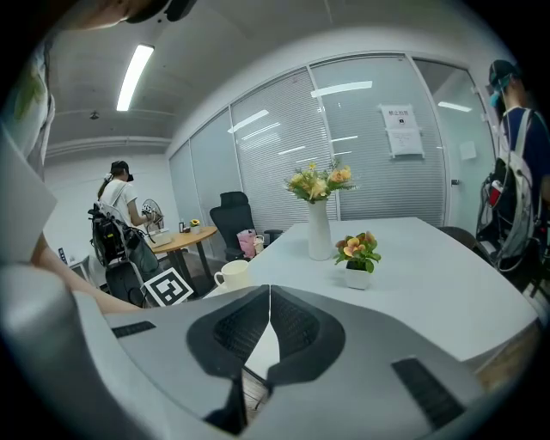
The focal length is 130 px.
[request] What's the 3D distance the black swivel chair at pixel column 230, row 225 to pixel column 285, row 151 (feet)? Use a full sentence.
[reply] Measured in 3D, the distance from the black swivel chair at pixel column 230, row 225 to pixel column 285, row 151 is 3.1 ft.
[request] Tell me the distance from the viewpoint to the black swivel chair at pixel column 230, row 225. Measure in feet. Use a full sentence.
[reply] The camera sees the black swivel chair at pixel column 230, row 225 at a depth of 4.3 ft.
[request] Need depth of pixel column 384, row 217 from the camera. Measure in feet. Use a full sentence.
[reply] In this image, the depth of pixel column 384, row 217 is roughly 3.1 ft.
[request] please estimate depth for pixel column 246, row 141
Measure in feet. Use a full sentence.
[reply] The depth of pixel column 246, row 141 is 4.5 ft.
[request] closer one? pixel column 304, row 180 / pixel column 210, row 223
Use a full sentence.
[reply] Of pixel column 304, row 180 and pixel column 210, row 223, the lower depth value goes to pixel column 304, row 180.
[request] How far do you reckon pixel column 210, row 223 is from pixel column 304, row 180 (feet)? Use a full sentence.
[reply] The distance separating pixel column 210, row 223 and pixel column 304, row 180 is roughly 6.6 ft.
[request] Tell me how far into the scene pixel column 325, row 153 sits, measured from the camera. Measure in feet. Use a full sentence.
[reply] The distance between the lens and pixel column 325, row 153 is 3.5 ft.
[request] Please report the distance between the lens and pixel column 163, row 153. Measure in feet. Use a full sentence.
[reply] Seen from the camera, pixel column 163, row 153 lies at a depth of 7.7 ft.
